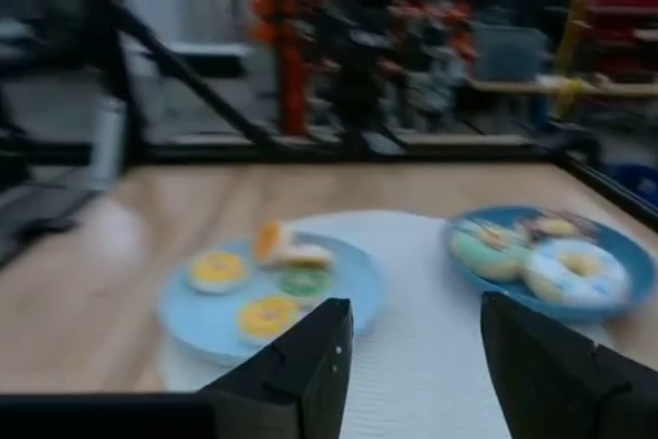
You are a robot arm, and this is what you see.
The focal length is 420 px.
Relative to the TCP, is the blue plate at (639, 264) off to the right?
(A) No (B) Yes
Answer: (B) Yes
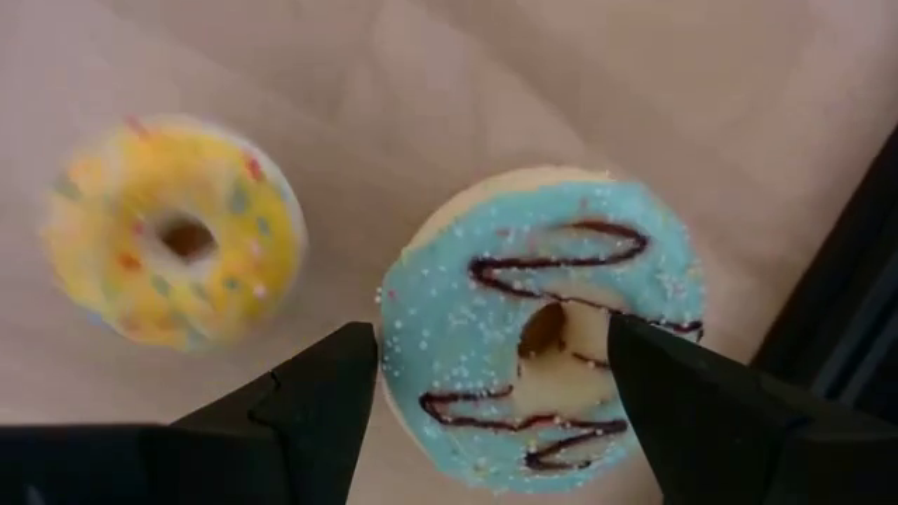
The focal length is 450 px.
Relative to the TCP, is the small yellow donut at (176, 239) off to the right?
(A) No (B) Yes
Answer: (A) No
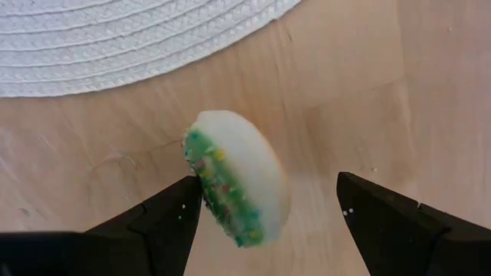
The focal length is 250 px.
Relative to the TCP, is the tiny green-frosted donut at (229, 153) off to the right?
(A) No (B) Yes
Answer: (A) No
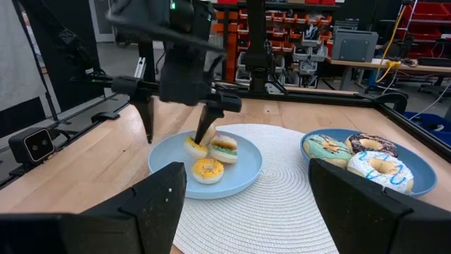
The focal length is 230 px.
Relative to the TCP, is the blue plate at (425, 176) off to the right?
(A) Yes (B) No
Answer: (A) Yes
